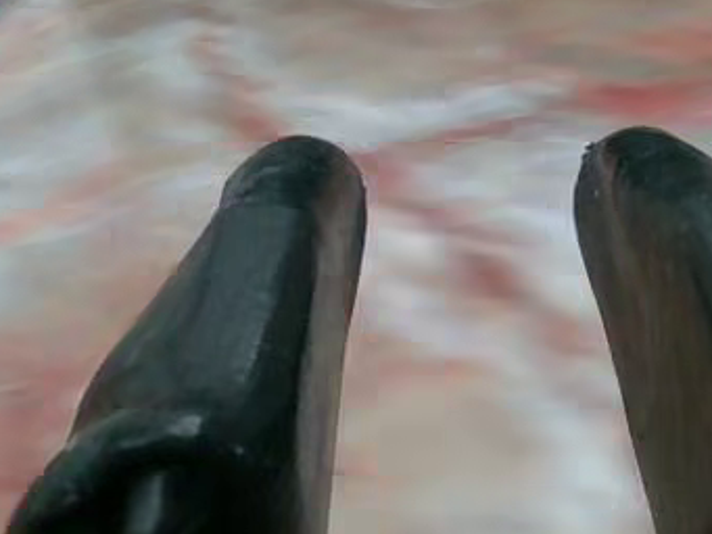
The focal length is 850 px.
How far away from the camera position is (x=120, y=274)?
288 millimetres

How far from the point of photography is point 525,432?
194mm

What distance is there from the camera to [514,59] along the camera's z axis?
38.4cm

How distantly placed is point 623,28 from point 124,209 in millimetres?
250

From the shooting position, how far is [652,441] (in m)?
0.077

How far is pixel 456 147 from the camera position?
0.320 m

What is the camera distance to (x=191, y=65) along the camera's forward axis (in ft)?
1.466

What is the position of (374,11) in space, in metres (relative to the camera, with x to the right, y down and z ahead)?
(0.011, -0.147, 0.471)

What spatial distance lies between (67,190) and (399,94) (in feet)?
0.476

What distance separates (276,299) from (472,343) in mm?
164

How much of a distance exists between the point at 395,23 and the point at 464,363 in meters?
0.281

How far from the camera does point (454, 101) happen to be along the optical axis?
1.168 ft

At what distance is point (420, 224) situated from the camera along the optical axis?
278 millimetres

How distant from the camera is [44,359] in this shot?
25.7cm

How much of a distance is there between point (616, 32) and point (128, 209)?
24.2cm

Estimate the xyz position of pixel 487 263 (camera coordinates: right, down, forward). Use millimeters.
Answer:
(40, -1, 252)

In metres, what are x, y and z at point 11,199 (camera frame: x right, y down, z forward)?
(-0.139, -0.028, 0.351)
